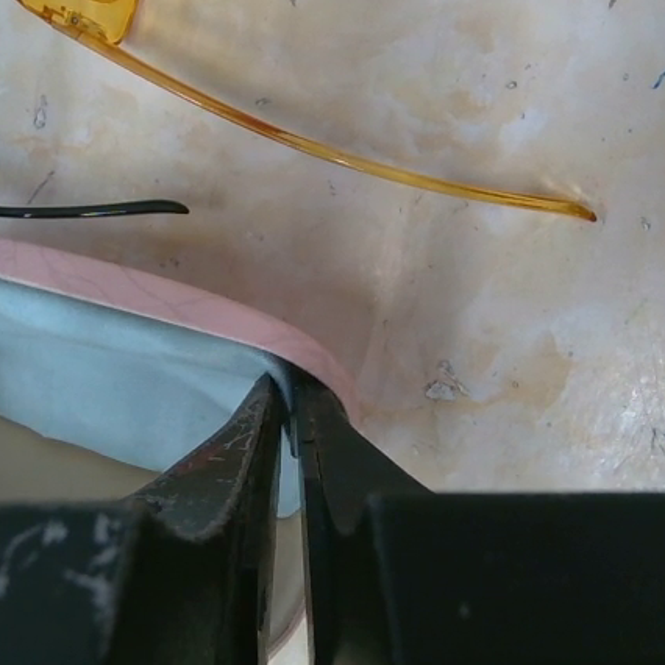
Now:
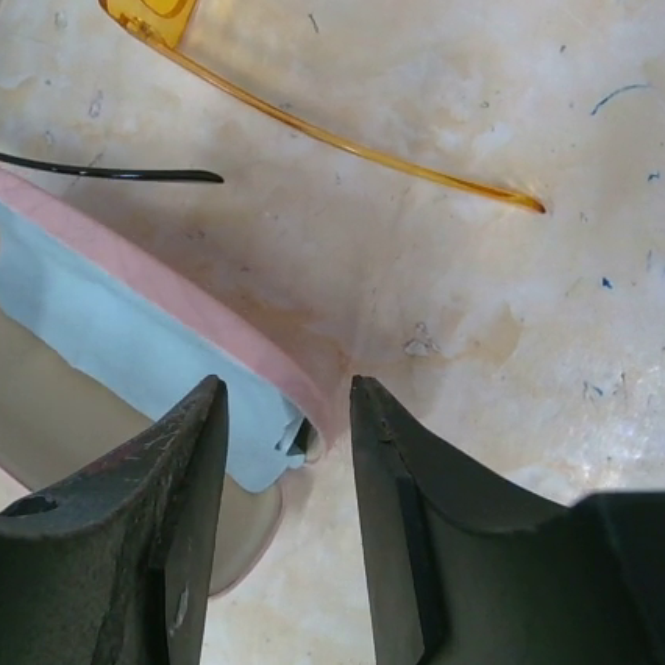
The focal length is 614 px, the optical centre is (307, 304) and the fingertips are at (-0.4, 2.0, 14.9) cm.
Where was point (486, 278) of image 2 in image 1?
[523, 304]
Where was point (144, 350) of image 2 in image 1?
[118, 390]
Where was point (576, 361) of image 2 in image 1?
[642, 403]
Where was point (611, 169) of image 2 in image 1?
out of view
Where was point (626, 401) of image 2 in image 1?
out of view
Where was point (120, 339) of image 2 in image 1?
[90, 387]
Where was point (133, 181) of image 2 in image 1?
[87, 218]
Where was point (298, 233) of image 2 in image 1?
[290, 255]
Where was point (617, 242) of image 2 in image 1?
out of view
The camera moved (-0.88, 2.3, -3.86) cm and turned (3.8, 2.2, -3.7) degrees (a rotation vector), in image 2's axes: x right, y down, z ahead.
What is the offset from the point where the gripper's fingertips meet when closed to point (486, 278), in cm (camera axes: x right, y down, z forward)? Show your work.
Match in image 1: (523, 304)
Lens distortion: small
Without the rotation = (523, 304) rotated by (-3.8, -2.2, 3.7) degrees = (496, 358)
Disparity in y = 358 - 278 = 80 px
Pixels from centre = 358 - 304 = 54 px
Depth = (focal length · move down - pixels from centre · move ahead) / disparity = (614 · 2.3 - 54 · (-3.86)) / 80 = (1412.2 - (-208.44)) / 80 = 1620.64 / 80 = 20.3 cm
Right of the camera = (x - centre x) · depth / focal length = (486 - 307) · 20.3 / 614 = 5.9 cm
Down from the camera = (y - centre y) · depth / focal length = (278 - 304) · 20.3 / 614 = -0.9 cm
From the fingertips = (right, down, depth) - fingertips = (5.9, -0.9, 20.3) - (-0.4, 2.0, 14.9) = (6.3, -2.9, 5.4) cm
Between the fingers? no
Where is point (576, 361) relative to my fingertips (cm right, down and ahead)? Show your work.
Match in image 1: (642, 403)
Lens distortion: small
Without the rotation = (642, 403) rotated by (-3.8, -2.2, 3.7) degrees = (608, 464)
Disparity in y = 464 - 361 = 103 px
Pixels from centre = 464 - 304 = 160 px
Depth = (focal length · move down - pixels from centre · move ahead) / disparity = (614 · 2.3 - 160 · (-3.86)) / 103 = (1412.2 - (-617.6)) / 103 = 2029.8 / 103 = 19.7 cm
Right of the camera = (x - centre x) · depth / focal length = (576 - 307) · 19.7 / 614 = 8.6 cm
Down from the camera = (y - centre y) · depth / focal length = (361 - 304) · 19.7 / 614 = 1.8 cm
From the fingertips = (right, down, depth) - fingertips = (8.6, 1.8, 19.7) - (-0.4, 2.0, 14.9) = (9.0, -0.2, 4.8) cm
Between the fingers? no
